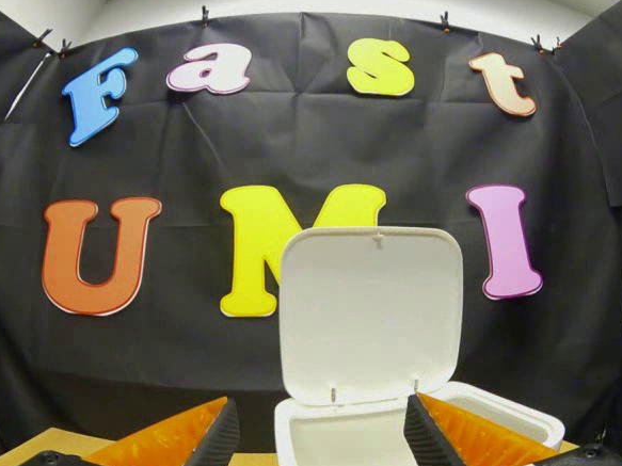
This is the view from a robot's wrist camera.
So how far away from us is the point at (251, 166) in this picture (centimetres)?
68.2 cm
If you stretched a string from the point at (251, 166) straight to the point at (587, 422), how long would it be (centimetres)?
106.3 cm
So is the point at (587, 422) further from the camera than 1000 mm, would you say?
no
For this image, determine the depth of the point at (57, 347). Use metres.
0.521 m
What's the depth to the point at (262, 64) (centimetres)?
74.7 cm
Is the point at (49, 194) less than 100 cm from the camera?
yes
